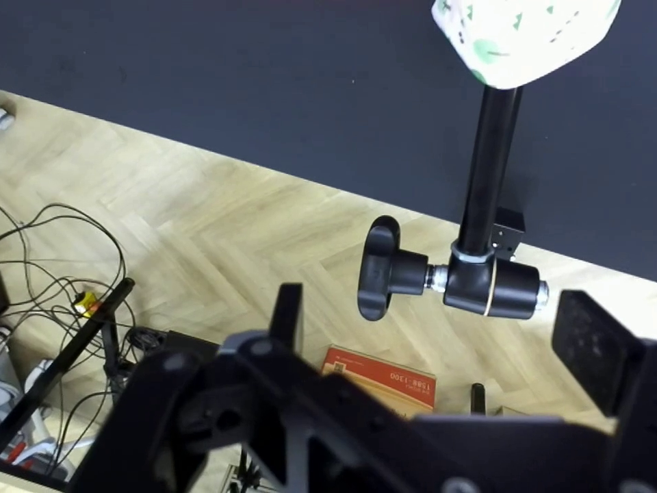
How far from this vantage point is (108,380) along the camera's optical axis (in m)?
2.175

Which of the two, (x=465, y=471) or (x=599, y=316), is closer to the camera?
(x=465, y=471)

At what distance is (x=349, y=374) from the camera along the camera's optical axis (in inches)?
72.75

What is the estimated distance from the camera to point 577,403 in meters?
1.816

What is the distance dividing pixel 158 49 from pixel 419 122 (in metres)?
0.285

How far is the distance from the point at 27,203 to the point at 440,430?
2130mm

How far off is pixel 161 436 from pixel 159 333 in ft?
7.245

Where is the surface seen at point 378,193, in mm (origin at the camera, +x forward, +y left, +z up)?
(578, -57, 61)

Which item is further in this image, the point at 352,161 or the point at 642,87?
the point at 352,161

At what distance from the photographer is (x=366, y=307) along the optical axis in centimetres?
33.3

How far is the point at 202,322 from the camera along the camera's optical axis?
2058 mm

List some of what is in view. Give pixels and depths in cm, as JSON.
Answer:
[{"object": "stand", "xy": [489, 172], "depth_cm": 28.9}]

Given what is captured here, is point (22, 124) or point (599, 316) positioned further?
point (22, 124)

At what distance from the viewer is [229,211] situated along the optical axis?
65.63 inches

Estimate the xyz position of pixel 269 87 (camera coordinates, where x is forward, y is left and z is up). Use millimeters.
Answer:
(532, 62, 167)

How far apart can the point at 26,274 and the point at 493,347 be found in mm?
1911

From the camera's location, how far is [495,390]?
1882 millimetres

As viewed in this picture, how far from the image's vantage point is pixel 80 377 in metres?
2.364
